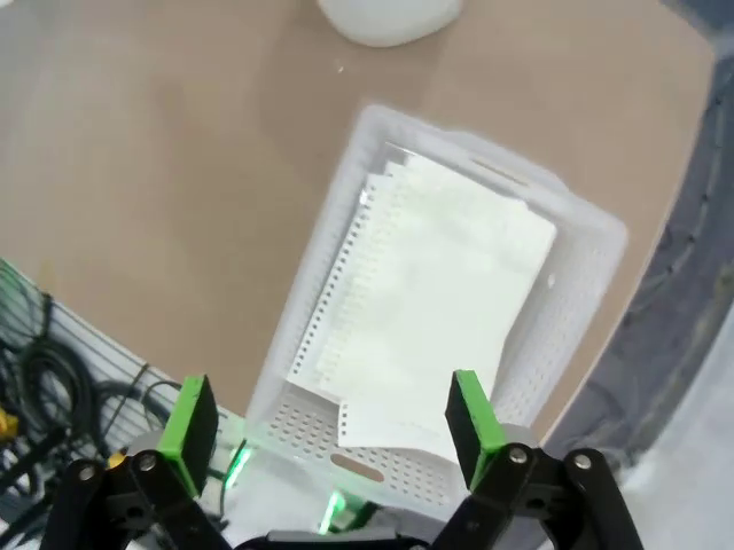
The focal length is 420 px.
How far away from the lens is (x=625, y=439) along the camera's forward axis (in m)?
1.246

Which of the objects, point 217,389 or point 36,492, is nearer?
point 217,389

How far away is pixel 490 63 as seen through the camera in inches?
12.55

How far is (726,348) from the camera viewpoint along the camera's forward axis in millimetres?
1048

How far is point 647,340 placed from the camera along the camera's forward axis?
1.173 m

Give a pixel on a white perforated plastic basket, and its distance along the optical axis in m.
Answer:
[572,212], 0.296 m

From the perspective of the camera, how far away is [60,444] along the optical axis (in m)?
0.525

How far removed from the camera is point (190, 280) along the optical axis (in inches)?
15.26

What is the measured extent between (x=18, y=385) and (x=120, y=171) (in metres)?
0.577

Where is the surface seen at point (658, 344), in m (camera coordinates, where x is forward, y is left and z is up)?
(1.169, -0.991, -0.203)

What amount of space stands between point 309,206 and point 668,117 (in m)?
0.361

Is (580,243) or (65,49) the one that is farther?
(65,49)

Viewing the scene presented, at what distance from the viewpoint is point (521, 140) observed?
0.330 meters

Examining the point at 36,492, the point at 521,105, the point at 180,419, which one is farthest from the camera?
the point at 36,492

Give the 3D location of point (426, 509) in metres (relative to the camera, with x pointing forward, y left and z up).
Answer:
(0.335, -0.052, -0.202)

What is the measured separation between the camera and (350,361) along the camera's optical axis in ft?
1.238

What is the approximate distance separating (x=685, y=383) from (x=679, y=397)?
5.6cm

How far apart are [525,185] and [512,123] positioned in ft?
0.248
